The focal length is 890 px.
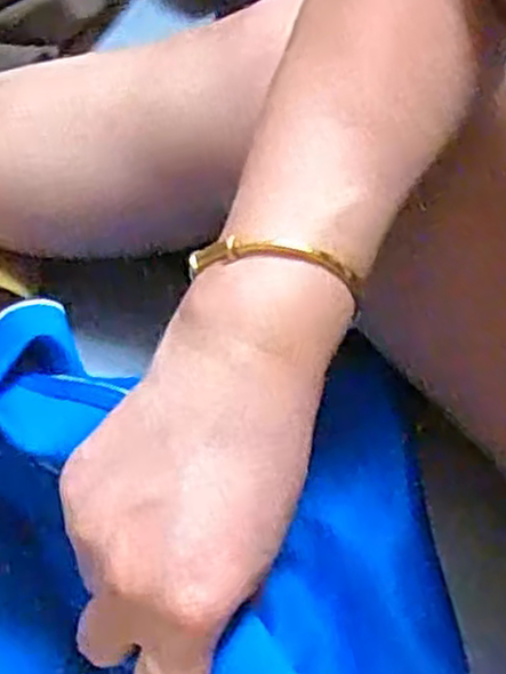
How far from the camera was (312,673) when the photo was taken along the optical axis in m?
0.470

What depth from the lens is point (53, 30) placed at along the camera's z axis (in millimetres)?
600

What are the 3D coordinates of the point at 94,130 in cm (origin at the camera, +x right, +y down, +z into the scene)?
(-8.7, -11.4, 47.4)

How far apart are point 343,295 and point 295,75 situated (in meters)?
0.099

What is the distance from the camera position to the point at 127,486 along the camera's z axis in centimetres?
31.3

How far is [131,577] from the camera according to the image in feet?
0.985

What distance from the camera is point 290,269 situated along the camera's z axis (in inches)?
12.53

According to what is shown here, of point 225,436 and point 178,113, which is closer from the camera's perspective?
point 225,436

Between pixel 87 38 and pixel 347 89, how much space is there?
33.1 centimetres

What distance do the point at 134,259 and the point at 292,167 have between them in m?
0.196

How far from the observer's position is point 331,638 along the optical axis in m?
0.477

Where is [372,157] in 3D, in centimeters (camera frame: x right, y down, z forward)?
(4.7, -7.0, 34.0)

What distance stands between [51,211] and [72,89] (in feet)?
0.231

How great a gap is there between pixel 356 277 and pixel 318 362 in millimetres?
36

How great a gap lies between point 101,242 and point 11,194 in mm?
57

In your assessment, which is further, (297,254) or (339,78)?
(339,78)

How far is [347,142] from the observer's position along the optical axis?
1.121 ft

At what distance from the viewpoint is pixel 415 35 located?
13.98 inches

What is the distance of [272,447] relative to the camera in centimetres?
31.7

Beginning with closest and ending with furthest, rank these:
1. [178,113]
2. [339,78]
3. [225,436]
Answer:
[225,436]
[339,78]
[178,113]

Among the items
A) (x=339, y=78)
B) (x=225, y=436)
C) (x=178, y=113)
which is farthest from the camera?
(x=178, y=113)

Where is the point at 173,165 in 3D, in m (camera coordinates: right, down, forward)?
(-0.045, -0.096, 0.484)
